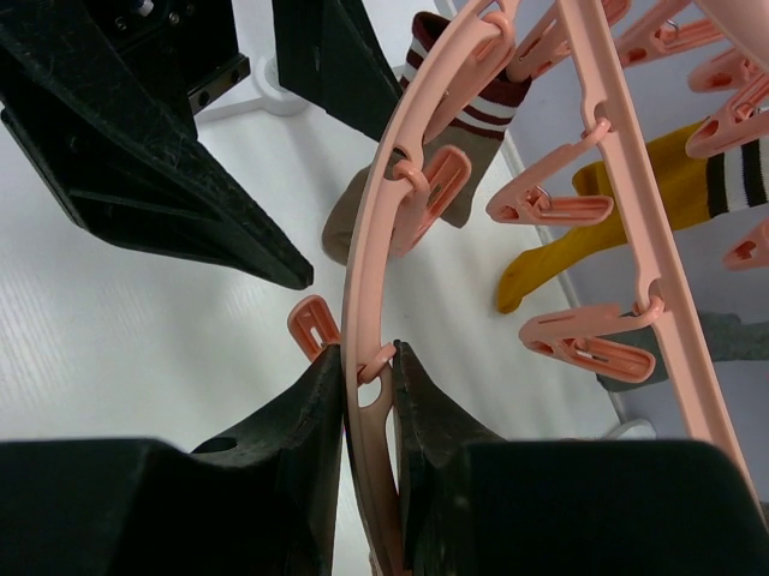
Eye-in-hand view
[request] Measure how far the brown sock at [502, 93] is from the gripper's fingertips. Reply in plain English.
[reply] From the end effector fingertips to the brown sock at [502, 93] it is 10.5 cm.
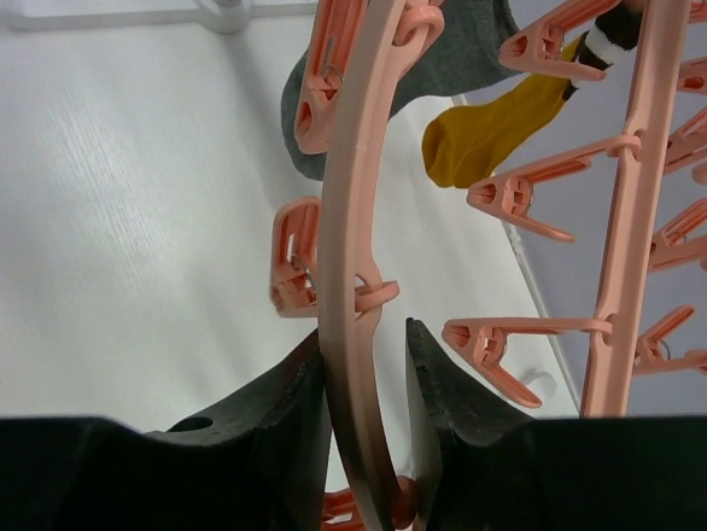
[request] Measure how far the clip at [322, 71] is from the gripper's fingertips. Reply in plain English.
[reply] From the end effector fingertips to the clip at [322, 71] it is 8.2 cm.
